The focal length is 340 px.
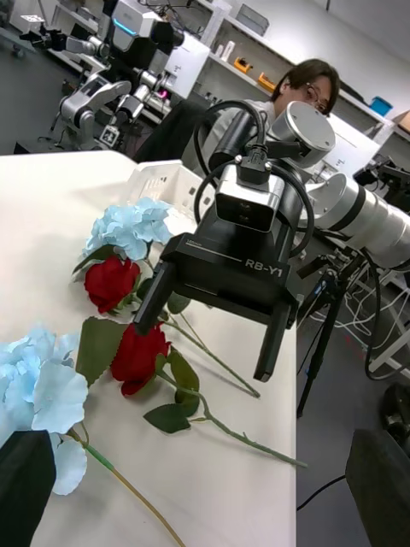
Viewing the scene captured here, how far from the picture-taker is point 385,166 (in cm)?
121.5

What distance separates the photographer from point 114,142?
1951 millimetres

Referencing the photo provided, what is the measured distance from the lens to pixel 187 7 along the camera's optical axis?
204.27 inches

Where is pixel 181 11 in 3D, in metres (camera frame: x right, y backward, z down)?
(-0.342, -5.249, -4.162)

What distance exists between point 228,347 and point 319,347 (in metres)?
1.069

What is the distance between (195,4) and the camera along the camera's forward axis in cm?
517.1

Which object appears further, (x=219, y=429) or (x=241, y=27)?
(x=241, y=27)

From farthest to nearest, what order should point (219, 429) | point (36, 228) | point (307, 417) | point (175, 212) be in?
point (307, 417)
point (175, 212)
point (36, 228)
point (219, 429)

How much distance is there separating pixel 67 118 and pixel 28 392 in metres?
2.129

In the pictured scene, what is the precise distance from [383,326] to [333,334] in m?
0.951

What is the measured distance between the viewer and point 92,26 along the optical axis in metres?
5.582

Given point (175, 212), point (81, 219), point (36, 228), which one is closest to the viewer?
point (36, 228)

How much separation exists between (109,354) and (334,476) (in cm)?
166.3

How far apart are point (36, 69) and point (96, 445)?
5.839 metres

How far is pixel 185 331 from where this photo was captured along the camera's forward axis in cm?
55.0

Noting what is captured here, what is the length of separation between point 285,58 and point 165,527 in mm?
6139

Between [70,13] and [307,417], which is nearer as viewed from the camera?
[307,417]

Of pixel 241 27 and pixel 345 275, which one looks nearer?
pixel 345 275

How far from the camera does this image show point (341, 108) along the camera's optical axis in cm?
528.0

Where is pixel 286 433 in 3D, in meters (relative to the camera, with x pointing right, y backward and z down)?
(0.120, -0.479, 0.230)

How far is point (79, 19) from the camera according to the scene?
5.574 metres

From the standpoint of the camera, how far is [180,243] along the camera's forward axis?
294 mm

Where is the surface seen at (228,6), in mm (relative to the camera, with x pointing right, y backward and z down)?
(391, -5107, -4129)
